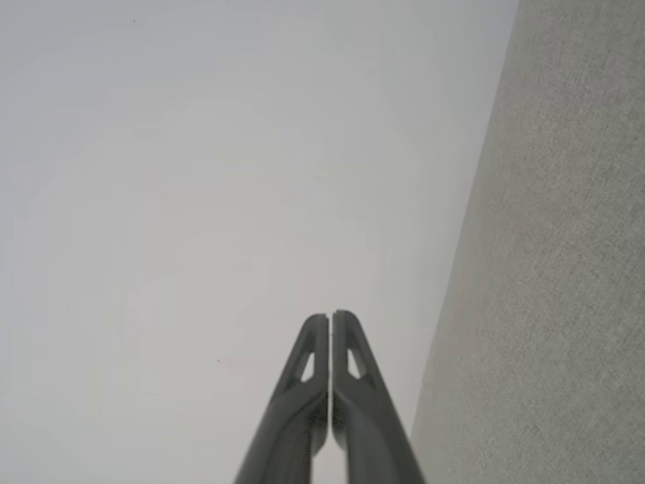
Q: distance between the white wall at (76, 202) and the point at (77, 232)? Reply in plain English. Going straight from the white wall at (76, 202) to the point at (77, 232) covers 4.2 cm.
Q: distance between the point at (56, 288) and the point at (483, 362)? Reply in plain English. Going straight from the point at (56, 288) to the point at (483, 362) covers 55.8 cm.
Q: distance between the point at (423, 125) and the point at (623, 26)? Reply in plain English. Going straight from the point at (423, 125) to the point at (623, 26) covers 34.7 cm.
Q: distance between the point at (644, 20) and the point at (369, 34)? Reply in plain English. Going straight from the point at (644, 20) to the point at (369, 34) covers 35.9 cm.
